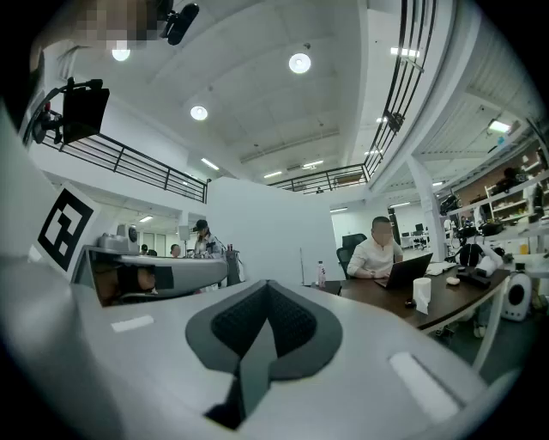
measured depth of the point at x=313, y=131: 4.97m
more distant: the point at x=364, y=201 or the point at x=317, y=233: the point at x=364, y=201
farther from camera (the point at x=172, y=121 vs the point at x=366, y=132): the point at x=366, y=132
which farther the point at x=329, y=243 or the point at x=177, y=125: the point at x=177, y=125
